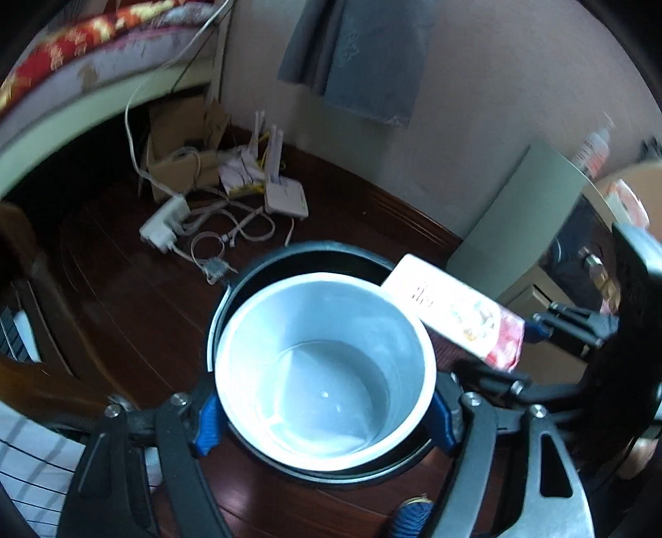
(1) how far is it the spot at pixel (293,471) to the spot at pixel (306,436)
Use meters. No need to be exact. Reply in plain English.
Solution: As the crow flies, the spot at pixel (293,471) to the spot at pixel (306,436) is 0.08 meters.
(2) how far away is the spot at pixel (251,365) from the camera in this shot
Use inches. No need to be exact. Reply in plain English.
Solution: The estimated depth of the spot at pixel (251,365) from the camera is 4 inches.
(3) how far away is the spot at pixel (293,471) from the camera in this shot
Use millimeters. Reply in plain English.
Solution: The camera is separated from the spot at pixel (293,471) by 144 millimeters.
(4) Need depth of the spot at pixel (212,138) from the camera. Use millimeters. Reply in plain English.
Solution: The depth of the spot at pixel (212,138) is 609 millimeters.
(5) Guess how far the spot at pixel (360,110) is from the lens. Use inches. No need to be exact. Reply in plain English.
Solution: The spot at pixel (360,110) has a depth from the camera of 15 inches.
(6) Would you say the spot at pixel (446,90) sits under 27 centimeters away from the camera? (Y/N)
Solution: N
